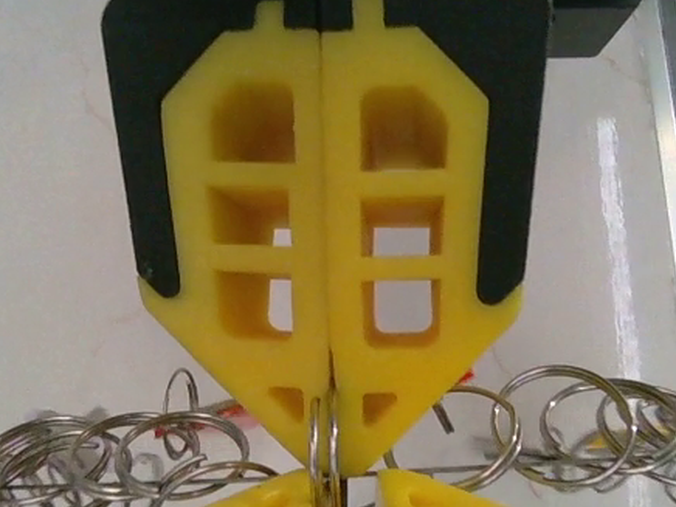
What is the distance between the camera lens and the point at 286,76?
7.5 cm

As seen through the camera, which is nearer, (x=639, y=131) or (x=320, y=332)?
(x=320, y=332)

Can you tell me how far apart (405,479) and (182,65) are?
0.204 feet

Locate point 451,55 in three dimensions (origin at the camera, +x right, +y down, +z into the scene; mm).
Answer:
(13, -23, 71)

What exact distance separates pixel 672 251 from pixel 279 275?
22.8 cm

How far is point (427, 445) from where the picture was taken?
0.812 ft

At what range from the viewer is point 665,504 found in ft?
0.76

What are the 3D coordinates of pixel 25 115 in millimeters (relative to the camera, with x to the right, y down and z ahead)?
(-156, -69, 305)

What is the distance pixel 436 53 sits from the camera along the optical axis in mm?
71

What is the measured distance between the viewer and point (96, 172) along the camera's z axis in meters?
0.29

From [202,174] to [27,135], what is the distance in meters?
0.27

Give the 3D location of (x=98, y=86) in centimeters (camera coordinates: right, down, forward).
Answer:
(-11.9, -8.3, 30.4)

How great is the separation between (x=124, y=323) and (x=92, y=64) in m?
0.13

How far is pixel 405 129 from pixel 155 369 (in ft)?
0.71

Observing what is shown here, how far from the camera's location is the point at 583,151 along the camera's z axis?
269 mm

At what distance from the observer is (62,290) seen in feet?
0.92

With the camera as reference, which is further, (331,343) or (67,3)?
(67,3)

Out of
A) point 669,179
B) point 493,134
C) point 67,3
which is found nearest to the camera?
point 493,134

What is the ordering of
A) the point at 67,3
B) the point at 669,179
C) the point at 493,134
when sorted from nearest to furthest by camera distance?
the point at 493,134
the point at 669,179
the point at 67,3

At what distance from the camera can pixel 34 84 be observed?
309 millimetres

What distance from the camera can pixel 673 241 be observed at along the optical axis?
0.26 m

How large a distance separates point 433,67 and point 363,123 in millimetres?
11

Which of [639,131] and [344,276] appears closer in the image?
[344,276]
